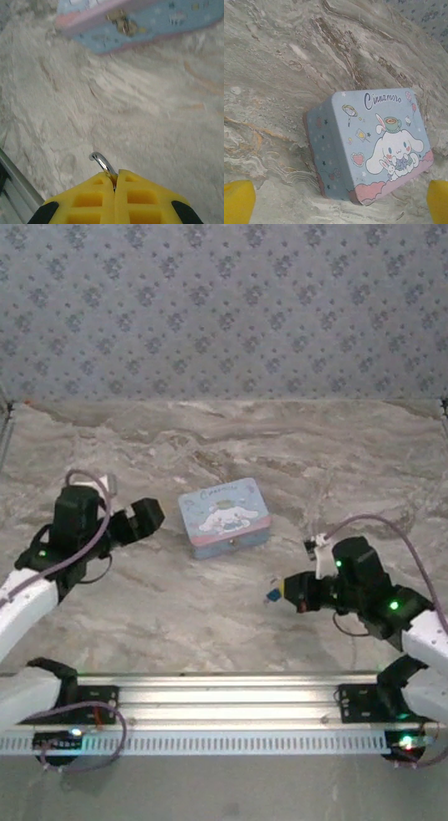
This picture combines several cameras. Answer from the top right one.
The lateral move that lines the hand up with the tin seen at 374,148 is 2 inches to the right.
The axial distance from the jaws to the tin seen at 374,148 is 5 inches.
